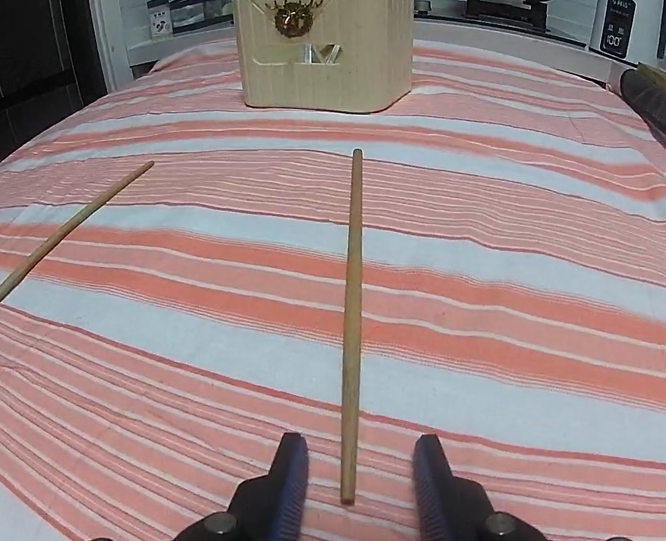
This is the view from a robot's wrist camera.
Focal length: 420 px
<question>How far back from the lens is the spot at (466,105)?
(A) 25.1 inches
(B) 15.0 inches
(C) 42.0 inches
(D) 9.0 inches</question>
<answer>(B)</answer>
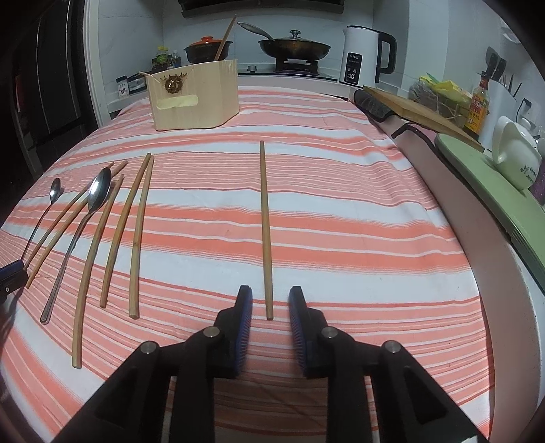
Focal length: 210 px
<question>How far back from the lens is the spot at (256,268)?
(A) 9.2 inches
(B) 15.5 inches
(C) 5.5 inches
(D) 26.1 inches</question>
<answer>(C)</answer>
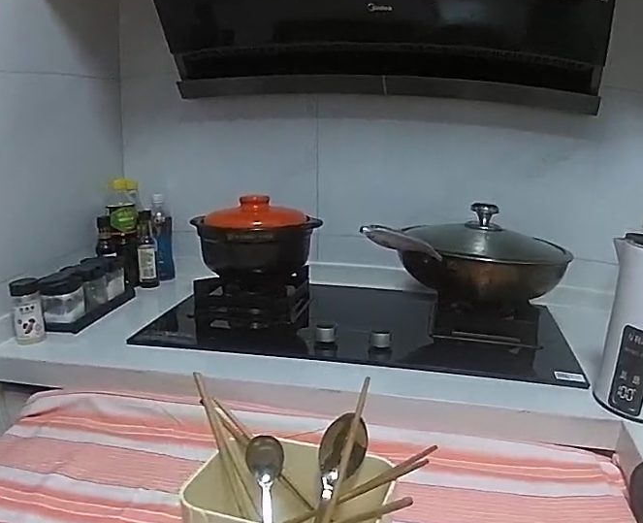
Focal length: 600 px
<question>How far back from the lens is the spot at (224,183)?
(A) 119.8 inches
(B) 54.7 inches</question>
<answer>(B)</answer>
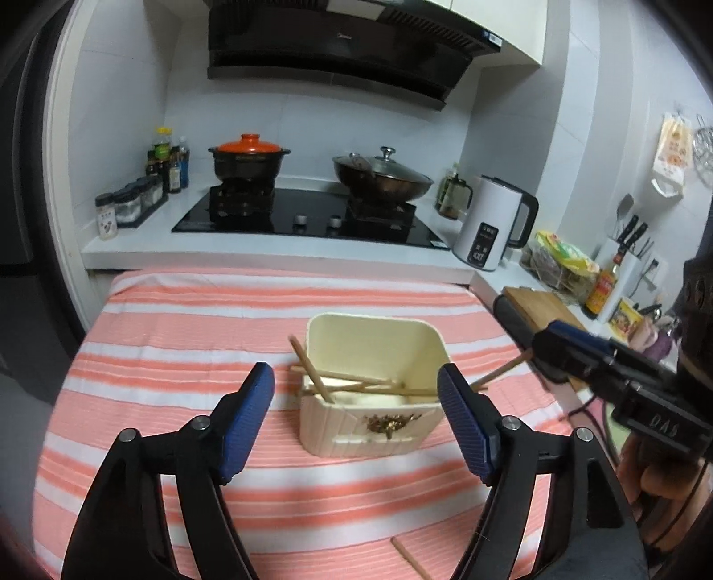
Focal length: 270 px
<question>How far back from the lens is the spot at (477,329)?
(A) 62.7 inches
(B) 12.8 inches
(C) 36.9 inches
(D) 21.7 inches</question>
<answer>(D)</answer>
